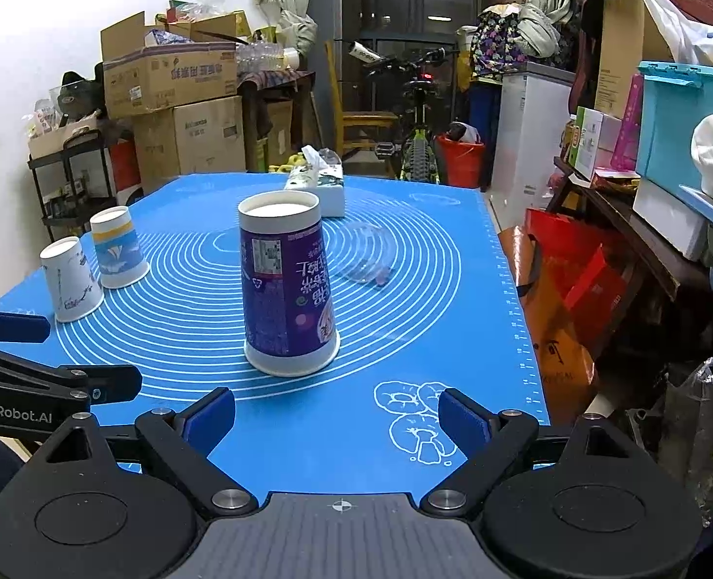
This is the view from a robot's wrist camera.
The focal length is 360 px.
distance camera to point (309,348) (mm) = 262
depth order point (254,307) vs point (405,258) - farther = point (405,258)
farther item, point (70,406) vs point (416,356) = point (416,356)
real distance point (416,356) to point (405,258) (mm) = 170
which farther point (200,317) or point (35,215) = point (35,215)
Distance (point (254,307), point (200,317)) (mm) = 111
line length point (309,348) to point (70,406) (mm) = 184
